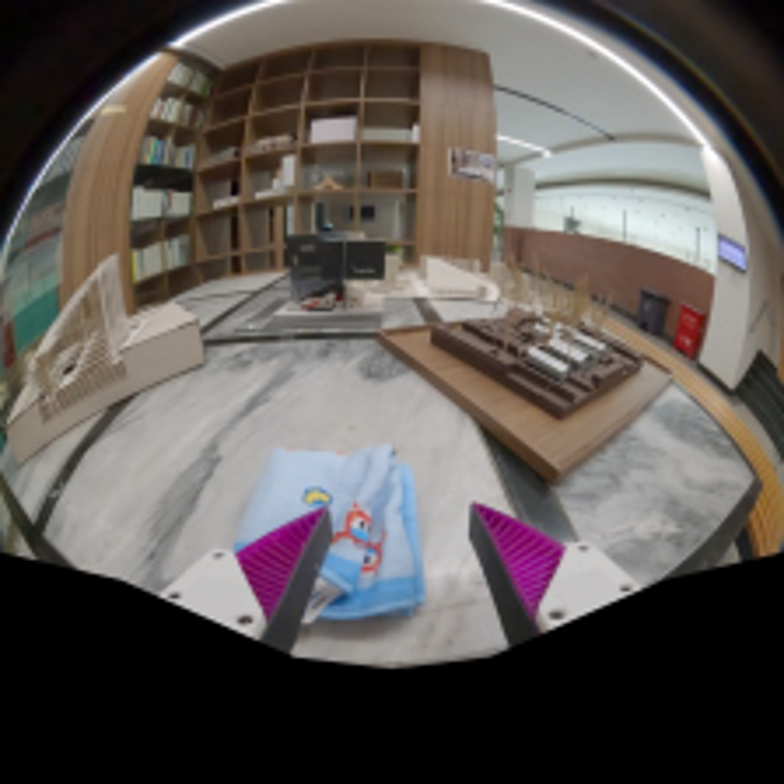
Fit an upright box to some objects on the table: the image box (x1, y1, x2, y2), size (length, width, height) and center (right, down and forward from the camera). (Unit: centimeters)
1. blue folded towel: [234, 444, 424, 620], [12.8, 12.3, 4.6], [-4.3, 10.1, 19.9] cm

